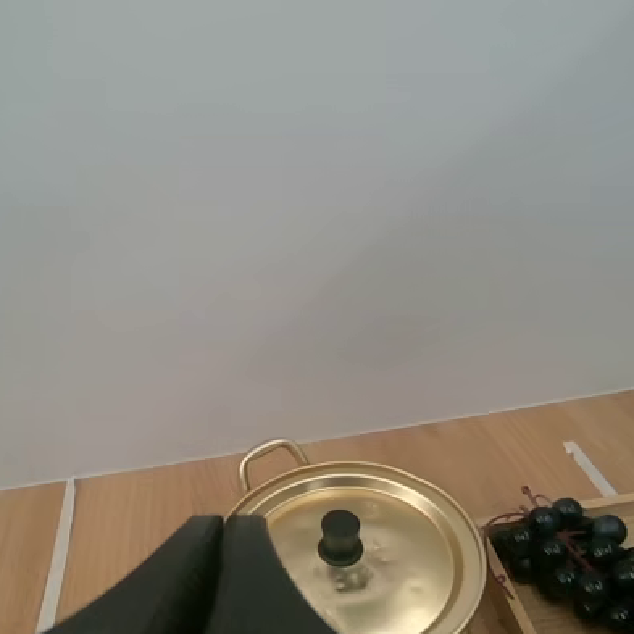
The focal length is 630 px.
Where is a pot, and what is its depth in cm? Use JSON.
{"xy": [376, 547], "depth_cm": 38.8}
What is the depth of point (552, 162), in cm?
47.2
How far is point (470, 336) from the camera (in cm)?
55.5
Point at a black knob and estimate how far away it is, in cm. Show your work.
Location: (341, 549)
Edge pixels: (340, 510), (340, 565)
Size in the image = 565 − 510 = 55 px
Real size ≈ 3.3 cm
Distance from the camera = focal length × real size ÷ size in the image = 630 × 3.3 ÷ 55 = 37.8 cm
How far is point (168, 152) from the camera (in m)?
0.426
